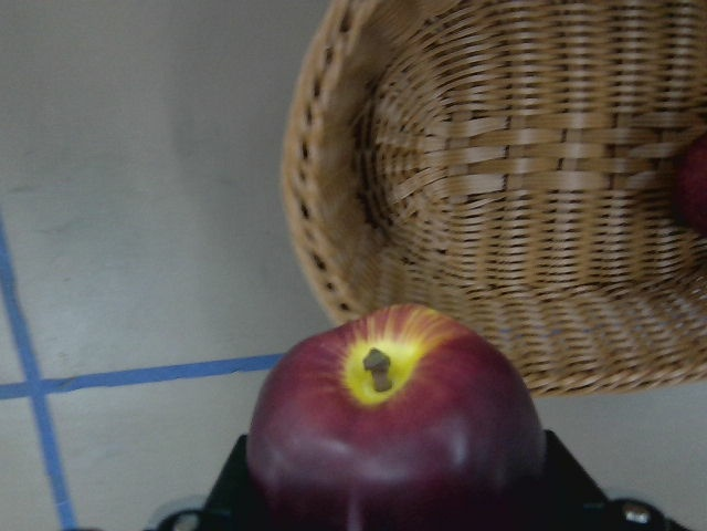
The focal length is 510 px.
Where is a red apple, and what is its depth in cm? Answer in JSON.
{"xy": [396, 423], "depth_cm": 10.9}
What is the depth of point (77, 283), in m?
0.30
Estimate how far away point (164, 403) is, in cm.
32.4
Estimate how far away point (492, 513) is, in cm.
10.9
